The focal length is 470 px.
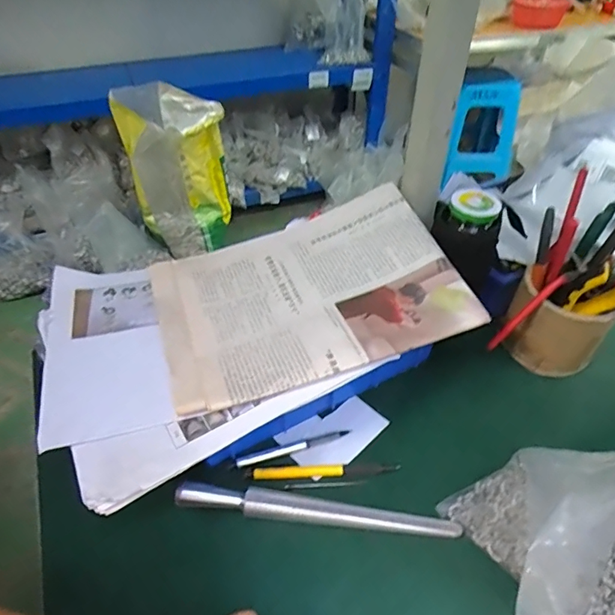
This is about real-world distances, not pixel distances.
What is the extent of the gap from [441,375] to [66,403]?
14.83 inches

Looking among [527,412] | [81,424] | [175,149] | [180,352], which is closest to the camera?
[81,424]

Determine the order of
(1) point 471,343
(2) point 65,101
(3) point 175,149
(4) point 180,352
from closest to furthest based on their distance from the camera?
(4) point 180,352
(1) point 471,343
(3) point 175,149
(2) point 65,101

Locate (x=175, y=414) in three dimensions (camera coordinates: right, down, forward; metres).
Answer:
(-0.105, 0.086, 0.373)

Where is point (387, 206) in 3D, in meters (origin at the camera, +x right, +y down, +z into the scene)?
(0.087, -0.110, 0.508)

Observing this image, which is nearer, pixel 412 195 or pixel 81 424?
pixel 81 424

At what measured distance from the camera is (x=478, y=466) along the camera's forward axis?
443 millimetres

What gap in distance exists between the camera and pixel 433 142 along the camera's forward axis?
0.466 m

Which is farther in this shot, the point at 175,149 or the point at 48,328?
the point at 175,149

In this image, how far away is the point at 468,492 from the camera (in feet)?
1.354

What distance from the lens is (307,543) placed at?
15.25 inches

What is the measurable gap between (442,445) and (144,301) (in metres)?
0.334

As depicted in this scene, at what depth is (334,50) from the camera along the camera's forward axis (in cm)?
180.6

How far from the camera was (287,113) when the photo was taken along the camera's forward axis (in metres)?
2.006

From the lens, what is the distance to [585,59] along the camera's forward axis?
2.308 m

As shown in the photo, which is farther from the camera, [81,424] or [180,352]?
[180,352]

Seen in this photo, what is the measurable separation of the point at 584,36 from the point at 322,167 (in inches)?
58.95

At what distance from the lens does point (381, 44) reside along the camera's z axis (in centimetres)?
174.7

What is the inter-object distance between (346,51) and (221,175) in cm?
66.5

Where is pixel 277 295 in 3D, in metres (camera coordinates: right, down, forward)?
(-0.030, -0.012, 0.468)

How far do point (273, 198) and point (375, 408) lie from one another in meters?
1.766

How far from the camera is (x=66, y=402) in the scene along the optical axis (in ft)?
1.271

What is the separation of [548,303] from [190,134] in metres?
1.361
